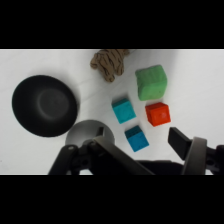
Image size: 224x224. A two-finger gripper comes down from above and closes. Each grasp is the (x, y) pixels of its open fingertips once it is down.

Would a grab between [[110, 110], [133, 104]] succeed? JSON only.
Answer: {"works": true}

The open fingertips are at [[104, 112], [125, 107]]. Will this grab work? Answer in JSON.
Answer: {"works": false, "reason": "finger_hits_object"}

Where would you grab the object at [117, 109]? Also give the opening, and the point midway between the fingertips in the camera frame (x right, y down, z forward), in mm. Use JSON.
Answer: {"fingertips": [[112, 115], [133, 104]], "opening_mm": 77, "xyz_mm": [34, -11, 395]}

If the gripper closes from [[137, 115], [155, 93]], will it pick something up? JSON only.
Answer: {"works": false, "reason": "slips"}

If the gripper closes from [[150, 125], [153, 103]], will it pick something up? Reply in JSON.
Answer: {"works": true}

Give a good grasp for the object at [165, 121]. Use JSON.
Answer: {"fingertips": [[148, 124], [164, 102]]}

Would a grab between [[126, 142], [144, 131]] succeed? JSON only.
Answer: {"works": true}

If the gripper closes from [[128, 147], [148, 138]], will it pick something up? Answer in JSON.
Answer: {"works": true}

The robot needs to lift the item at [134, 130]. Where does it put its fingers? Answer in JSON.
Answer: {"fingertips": [[125, 142], [145, 132]]}

